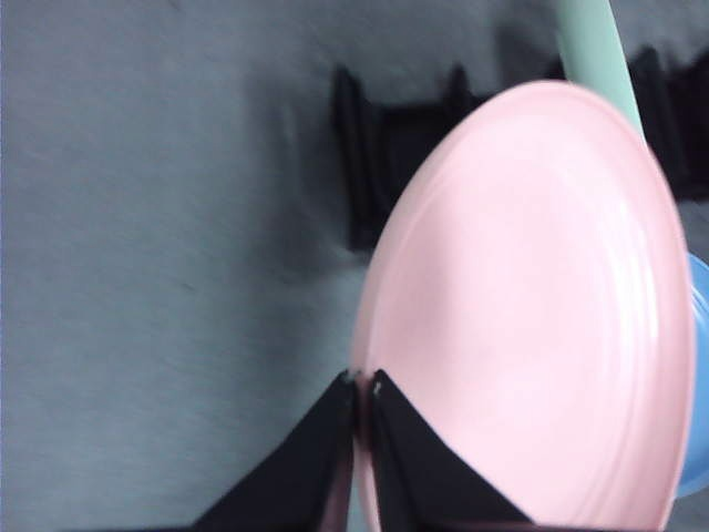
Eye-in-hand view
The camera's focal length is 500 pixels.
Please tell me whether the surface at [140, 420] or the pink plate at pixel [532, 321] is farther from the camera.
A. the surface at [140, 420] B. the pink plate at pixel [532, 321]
A.

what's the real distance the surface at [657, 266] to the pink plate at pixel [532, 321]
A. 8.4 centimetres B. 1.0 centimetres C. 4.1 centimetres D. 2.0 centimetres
A.

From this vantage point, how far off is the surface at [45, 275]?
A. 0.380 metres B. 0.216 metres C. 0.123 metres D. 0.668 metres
A.

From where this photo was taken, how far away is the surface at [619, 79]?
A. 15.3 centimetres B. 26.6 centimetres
B.

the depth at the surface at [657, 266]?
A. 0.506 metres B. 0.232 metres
B.

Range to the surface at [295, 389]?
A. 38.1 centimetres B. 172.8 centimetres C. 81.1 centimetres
A.

